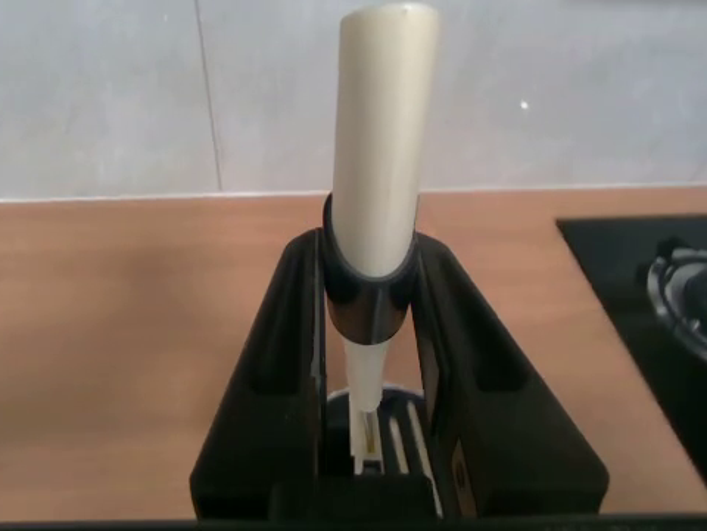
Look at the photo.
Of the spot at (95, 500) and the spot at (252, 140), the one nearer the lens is the spot at (95, 500).
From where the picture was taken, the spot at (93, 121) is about 23.2 inches away.
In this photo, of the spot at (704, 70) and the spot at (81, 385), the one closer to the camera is the spot at (81, 385).
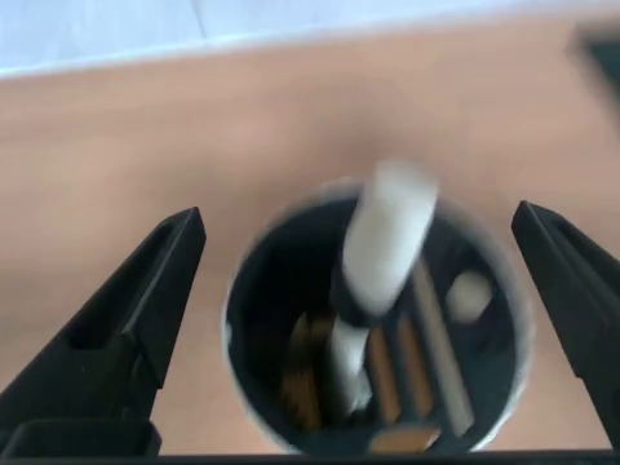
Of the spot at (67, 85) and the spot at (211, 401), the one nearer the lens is the spot at (211, 401).
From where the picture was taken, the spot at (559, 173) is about 17.0 inches away.
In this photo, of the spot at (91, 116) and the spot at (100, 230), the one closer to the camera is the spot at (100, 230).
